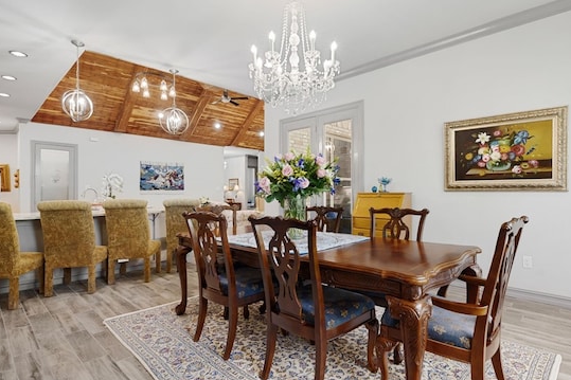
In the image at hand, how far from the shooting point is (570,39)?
111 inches

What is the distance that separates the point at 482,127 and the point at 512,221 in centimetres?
233

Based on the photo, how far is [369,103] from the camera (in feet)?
14.1

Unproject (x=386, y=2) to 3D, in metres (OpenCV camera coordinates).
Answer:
(0.92, -1.71, 2.86)

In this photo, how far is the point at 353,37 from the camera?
3.53m

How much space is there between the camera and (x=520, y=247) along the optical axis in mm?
3078

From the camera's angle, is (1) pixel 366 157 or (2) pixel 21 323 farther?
(1) pixel 366 157

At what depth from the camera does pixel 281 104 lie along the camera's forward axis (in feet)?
18.1

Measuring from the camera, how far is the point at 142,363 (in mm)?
2099

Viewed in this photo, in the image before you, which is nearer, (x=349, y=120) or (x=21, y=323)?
(x=21, y=323)

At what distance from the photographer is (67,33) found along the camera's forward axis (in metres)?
3.46

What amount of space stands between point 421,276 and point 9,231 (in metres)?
3.63

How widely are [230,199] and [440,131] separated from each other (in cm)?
834

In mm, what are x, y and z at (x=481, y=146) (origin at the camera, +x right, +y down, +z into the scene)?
(2083, -461, 3280)

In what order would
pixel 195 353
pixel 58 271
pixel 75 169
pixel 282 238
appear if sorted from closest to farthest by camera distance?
1. pixel 282 238
2. pixel 195 353
3. pixel 58 271
4. pixel 75 169

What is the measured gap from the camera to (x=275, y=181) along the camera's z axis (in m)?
2.30

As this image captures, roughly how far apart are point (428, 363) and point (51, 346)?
2641mm

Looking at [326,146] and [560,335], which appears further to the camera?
[326,146]

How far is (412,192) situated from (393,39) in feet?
5.87

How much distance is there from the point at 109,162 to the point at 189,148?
80.1 inches

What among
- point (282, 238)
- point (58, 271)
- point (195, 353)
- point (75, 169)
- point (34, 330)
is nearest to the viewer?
point (282, 238)

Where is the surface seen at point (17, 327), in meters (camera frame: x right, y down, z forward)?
(-2.22, 1.14, 2.71)

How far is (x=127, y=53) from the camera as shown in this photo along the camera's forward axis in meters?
4.01
